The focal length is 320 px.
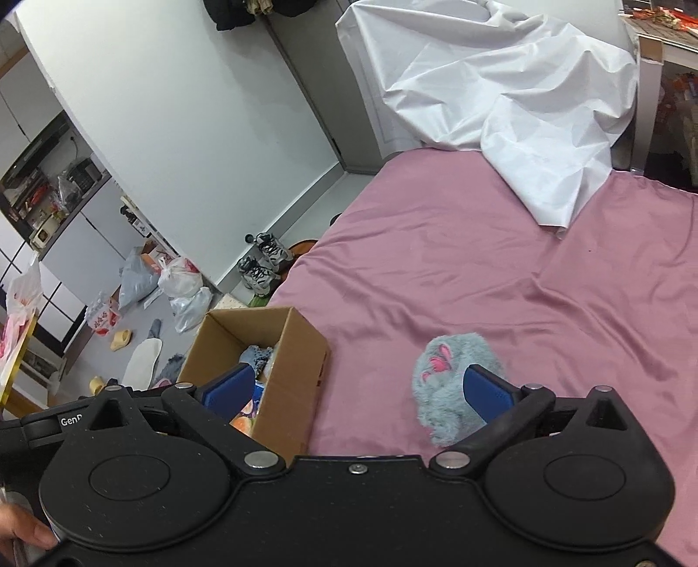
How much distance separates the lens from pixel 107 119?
82.9cm

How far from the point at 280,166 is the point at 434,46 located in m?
1.03

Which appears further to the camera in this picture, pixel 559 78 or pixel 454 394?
pixel 559 78

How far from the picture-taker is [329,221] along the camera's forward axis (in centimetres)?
146.5

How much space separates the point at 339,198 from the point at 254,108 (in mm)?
601

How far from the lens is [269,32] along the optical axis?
1.12 m

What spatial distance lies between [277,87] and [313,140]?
0.34m

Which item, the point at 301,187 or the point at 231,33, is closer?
the point at 231,33

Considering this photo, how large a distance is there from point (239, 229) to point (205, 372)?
44.66 inches

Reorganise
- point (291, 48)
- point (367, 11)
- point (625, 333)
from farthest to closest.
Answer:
point (291, 48) → point (367, 11) → point (625, 333)

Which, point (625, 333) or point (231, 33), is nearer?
point (625, 333)

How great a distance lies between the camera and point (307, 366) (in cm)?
34.8

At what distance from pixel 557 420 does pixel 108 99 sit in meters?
1.43

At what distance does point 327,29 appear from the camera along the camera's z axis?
98.4cm

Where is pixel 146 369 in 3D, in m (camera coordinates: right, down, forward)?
(-1.025, 0.400, 1.313)

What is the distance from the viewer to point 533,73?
0.47 m

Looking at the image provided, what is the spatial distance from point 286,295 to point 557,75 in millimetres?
639

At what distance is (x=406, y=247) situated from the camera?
1.517 ft

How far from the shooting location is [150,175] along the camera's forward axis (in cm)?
105.1

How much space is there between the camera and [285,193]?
4.960ft

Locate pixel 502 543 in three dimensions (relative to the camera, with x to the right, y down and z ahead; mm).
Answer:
(22, 38, 34)

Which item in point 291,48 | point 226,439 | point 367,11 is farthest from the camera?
point 291,48

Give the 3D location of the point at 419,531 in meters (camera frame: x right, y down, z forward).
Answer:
(0.010, 0.037, 0.039)
